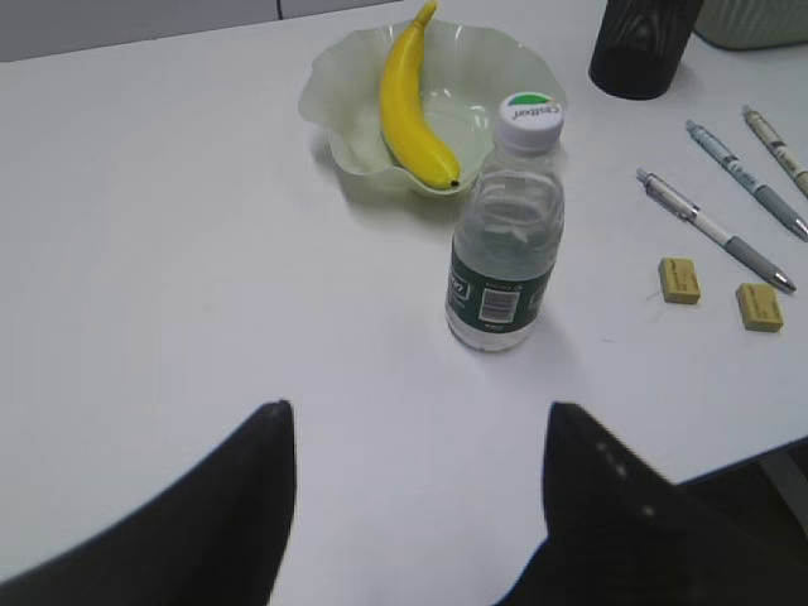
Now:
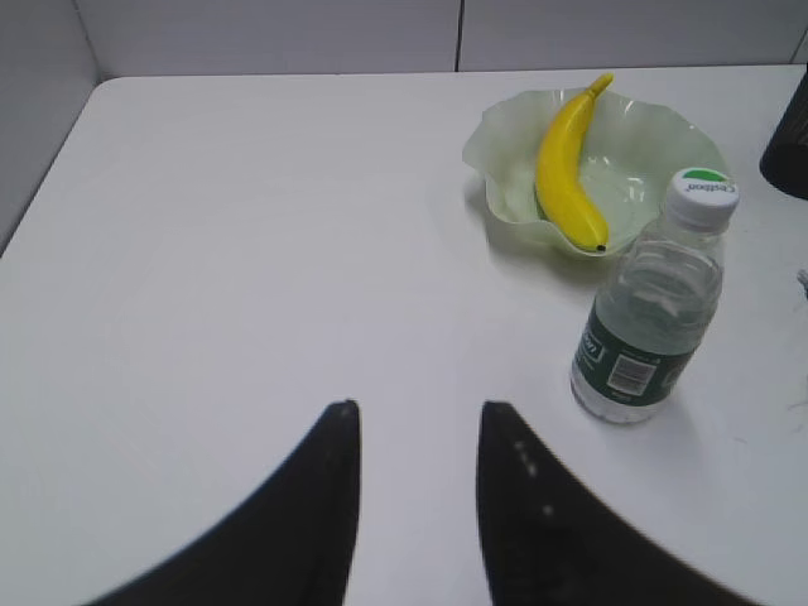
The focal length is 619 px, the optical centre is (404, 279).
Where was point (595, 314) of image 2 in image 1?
[455, 255]
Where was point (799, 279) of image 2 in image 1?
[638, 177]
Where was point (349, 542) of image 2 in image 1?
on the gripper
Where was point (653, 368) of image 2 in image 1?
[517, 294]
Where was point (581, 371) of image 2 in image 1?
[454, 311]
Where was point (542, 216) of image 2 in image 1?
[393, 161]
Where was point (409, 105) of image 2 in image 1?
[236, 63]
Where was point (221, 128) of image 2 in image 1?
[24, 121]
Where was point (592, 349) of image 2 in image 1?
[459, 288]
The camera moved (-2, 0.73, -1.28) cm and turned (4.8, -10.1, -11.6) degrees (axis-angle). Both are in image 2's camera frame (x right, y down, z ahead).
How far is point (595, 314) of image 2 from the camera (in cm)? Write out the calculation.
In image 1: (455, 255)
Lens distortion: small
With the camera's turn undone = (455, 255) rotated by (-4.8, 10.1, 11.6) degrees = (566, 329)
Parallax in x = 566 − 595 = -29 px
Pixels from centre = 566 − 404 = 162 px
Depth = (focal length × move right − pixels from centre × move ahead) ÷ parallax = (619 × (-2) − 162 × (-1.28)) ÷ (-29) = (-1238 − (-207.36)) ÷ (-29) = -1030.64 ÷ (-29) = 35.5 cm
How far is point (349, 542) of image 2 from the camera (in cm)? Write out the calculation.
In image 1: it moves with the camera, so can't triangulate
Depth ≈ 10.6 cm
